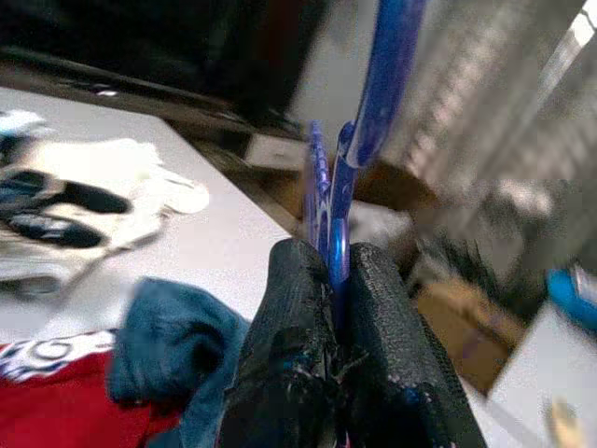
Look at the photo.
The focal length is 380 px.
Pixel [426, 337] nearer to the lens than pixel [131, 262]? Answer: yep
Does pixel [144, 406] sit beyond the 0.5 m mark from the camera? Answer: nope
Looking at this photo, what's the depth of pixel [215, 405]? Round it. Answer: 0.26 m
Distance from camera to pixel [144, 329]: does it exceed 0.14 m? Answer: yep
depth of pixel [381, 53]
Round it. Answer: 0.06 m
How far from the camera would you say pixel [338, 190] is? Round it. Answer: 0.09 m
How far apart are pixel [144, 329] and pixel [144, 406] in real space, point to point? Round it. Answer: 0.08 m
